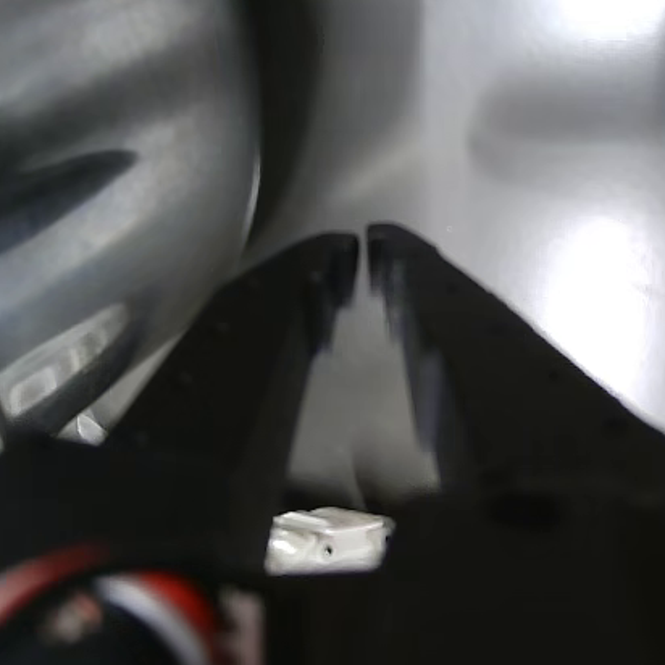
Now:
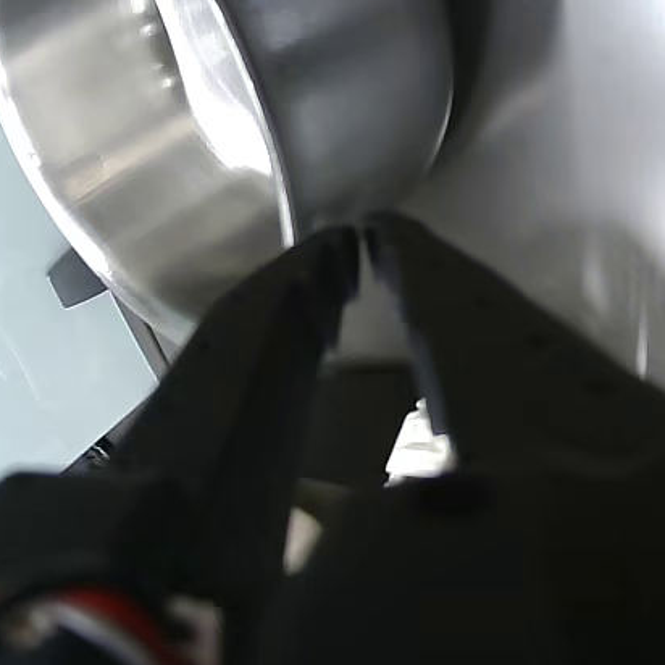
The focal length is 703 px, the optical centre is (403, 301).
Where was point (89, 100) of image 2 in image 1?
out of view
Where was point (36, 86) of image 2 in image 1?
out of view
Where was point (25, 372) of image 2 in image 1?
out of view
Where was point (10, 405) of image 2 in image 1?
out of view
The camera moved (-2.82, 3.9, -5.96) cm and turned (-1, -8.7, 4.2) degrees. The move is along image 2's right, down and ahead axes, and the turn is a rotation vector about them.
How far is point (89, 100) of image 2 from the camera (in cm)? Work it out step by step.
In image 1: out of view, so can't triangulate
Depth ~ 29.9 cm
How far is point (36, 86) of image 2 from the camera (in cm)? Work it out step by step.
In image 1: out of view, so can't triangulate
Depth ~ 28.0 cm
